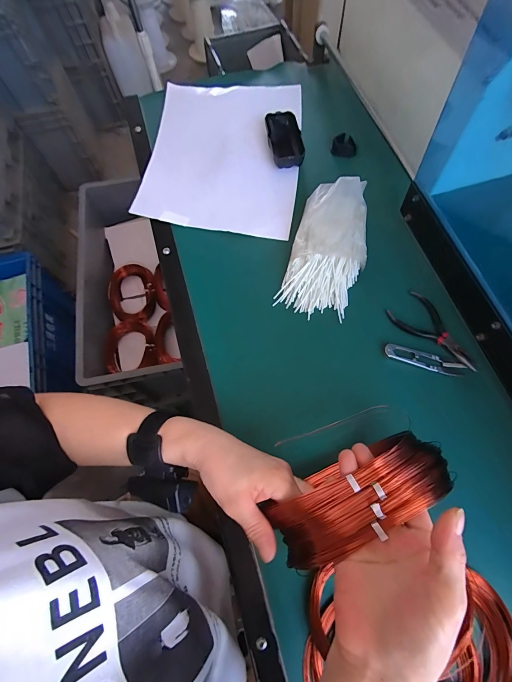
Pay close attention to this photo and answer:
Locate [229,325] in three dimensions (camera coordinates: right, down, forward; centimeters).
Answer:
(-3.4, -1.7, 43.1)

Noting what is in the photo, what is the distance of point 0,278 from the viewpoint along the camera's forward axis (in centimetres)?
127.8

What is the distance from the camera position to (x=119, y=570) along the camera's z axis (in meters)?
0.194

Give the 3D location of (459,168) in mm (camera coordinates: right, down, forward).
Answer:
(313, -256, 470)

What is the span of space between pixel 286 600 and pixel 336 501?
0.167 meters

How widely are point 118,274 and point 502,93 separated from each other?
877mm

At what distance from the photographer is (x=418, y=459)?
0.224 metres

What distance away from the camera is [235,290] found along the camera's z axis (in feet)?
1.432

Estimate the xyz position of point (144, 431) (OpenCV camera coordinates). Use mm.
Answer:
(-105, 90, 285)

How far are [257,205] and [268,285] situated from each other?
16.5 centimetres

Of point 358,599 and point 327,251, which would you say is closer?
point 358,599

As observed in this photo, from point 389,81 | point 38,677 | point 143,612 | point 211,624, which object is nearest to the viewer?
point 38,677

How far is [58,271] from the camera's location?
5.204ft

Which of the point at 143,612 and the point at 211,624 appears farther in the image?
the point at 211,624

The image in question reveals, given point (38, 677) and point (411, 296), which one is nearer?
point (38, 677)

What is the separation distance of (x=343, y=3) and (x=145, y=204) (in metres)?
0.579

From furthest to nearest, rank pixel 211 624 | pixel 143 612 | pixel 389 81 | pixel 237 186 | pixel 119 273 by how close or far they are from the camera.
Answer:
pixel 119 273 → pixel 389 81 → pixel 237 186 → pixel 211 624 → pixel 143 612

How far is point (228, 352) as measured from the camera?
0.423 meters

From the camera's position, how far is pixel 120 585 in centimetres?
18.8

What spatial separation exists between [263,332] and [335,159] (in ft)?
1.143

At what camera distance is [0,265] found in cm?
123.9

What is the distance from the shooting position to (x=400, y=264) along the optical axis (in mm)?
442

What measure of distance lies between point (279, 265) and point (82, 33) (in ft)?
7.214
